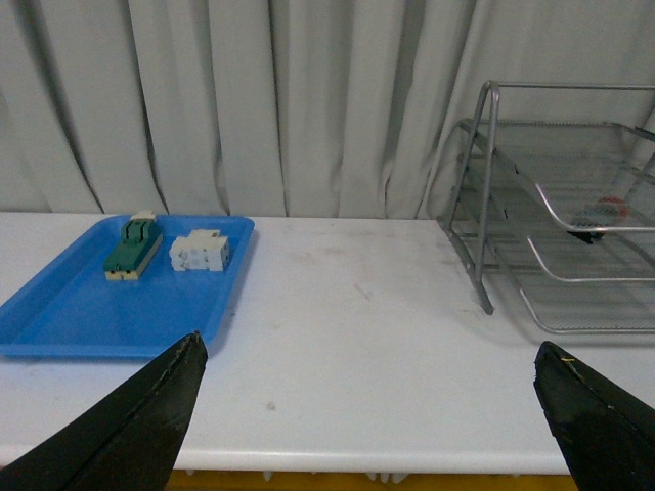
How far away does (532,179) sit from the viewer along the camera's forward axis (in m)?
0.425

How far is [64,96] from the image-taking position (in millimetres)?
630

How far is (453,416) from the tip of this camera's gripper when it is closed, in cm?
34.1

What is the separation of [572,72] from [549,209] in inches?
13.28

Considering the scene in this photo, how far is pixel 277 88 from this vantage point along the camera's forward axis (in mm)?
622

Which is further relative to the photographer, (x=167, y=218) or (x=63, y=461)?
(x=167, y=218)

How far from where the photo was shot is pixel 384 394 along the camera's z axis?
413mm

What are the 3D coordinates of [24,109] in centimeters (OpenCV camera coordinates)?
(-46.7, -21.8, 62.3)

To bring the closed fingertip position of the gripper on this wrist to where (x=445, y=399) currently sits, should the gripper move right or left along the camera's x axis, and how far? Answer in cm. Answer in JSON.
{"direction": "right", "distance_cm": 11.1}

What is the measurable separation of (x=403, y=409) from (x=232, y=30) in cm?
53.1

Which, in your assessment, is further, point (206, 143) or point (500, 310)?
point (206, 143)

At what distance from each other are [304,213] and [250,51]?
0.931 feet

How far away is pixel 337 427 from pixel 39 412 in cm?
28.6

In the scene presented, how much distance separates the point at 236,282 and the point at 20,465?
522 mm

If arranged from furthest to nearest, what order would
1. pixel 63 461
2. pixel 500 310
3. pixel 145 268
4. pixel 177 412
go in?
pixel 145 268 → pixel 500 310 → pixel 177 412 → pixel 63 461

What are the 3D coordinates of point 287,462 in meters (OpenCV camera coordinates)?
(-0.034, 0.181, 0.349)

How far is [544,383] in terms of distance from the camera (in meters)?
0.094

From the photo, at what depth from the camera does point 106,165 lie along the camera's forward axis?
68.8cm

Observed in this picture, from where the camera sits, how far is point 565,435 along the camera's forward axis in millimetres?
87

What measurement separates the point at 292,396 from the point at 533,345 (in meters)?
0.289

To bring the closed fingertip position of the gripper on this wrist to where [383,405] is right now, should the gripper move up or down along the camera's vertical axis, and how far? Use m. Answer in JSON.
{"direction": "down", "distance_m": 0.131}

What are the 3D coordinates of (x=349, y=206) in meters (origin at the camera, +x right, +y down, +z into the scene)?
(0.041, -0.082, 0.739)

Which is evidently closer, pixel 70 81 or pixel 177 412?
pixel 177 412

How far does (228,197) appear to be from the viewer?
72.5 centimetres

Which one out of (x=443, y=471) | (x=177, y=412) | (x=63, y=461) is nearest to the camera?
(x=63, y=461)

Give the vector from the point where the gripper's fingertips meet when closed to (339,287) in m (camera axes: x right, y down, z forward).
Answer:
(0.008, 0.029, 0.470)

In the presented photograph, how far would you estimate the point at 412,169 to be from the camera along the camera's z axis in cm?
69.3
